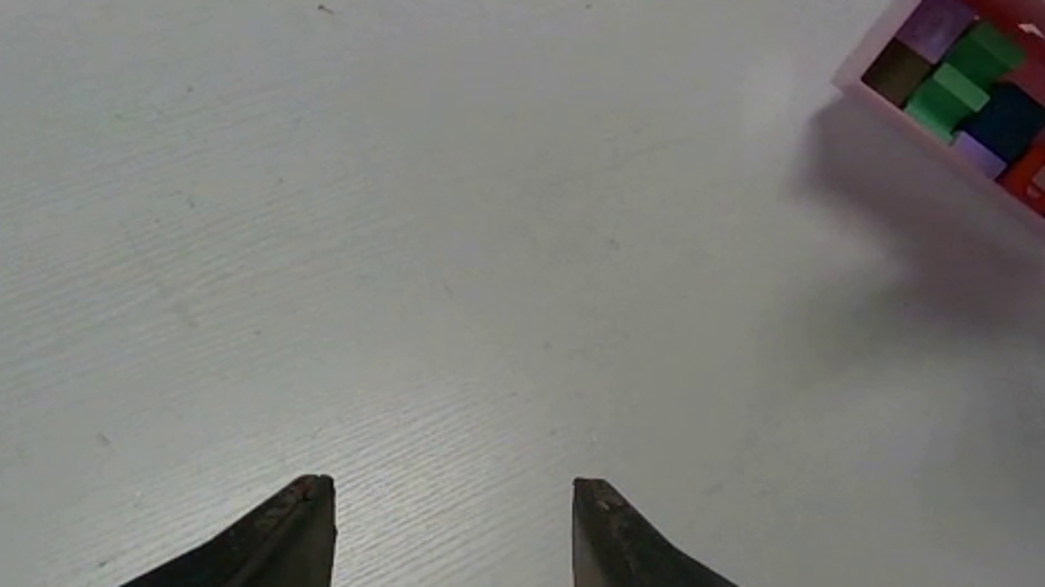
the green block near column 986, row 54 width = 2.8 cm
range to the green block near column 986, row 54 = 42.5 cm
